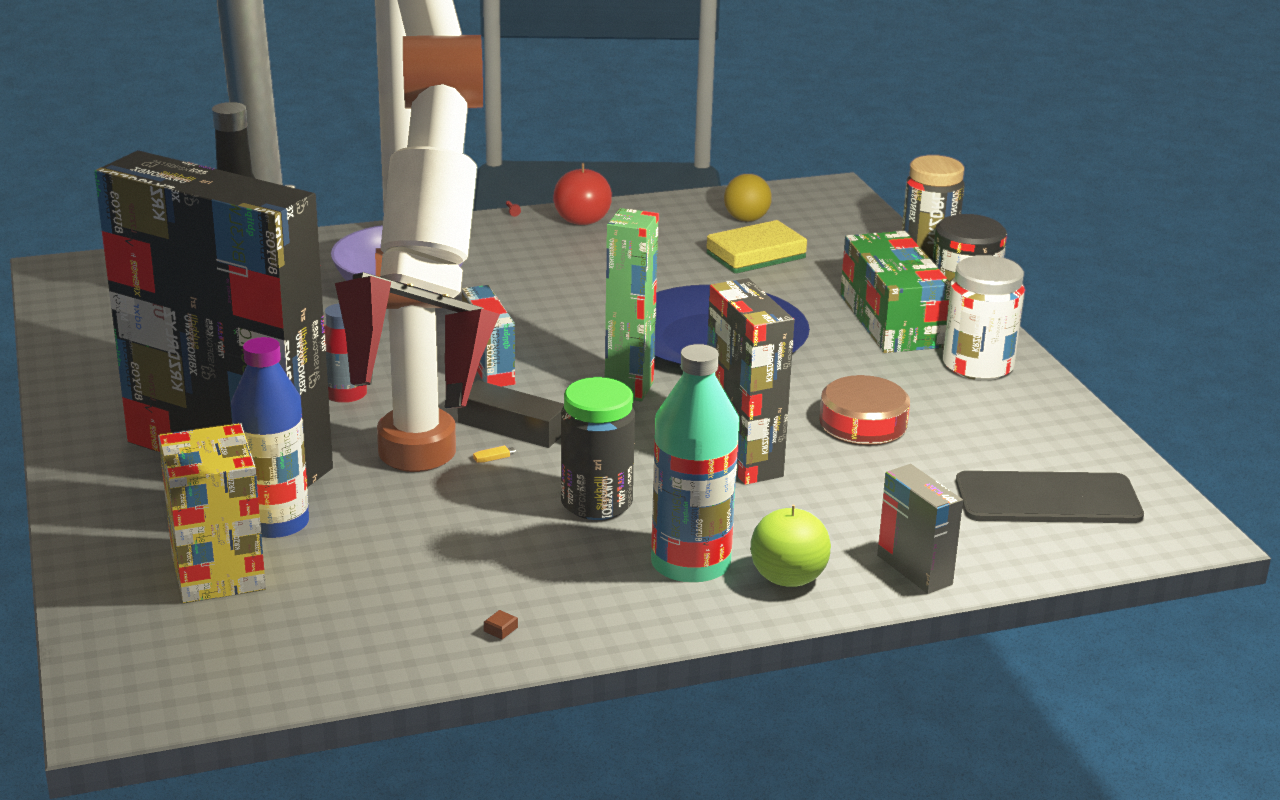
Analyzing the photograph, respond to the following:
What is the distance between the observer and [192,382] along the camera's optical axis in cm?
171.6

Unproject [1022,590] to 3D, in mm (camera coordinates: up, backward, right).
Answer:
(-160, -1611, 322)

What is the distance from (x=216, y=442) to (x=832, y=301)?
783mm

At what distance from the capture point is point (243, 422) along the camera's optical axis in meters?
1.605

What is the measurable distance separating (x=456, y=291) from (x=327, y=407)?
32.9cm

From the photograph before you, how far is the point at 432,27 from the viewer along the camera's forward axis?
1464 mm

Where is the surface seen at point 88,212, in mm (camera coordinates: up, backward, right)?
(431, -4399, -1268)

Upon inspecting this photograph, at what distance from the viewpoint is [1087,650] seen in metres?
2.990

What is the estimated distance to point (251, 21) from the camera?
1.792 m

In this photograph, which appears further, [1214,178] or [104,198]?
[1214,178]

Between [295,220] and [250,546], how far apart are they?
27.7 cm

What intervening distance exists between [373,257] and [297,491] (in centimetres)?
53.7

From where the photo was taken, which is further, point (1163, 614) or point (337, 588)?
point (1163, 614)

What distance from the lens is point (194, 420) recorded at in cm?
173.6

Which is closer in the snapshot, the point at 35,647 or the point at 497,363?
the point at 497,363

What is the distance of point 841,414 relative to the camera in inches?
71.21

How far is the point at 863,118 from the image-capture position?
5054mm
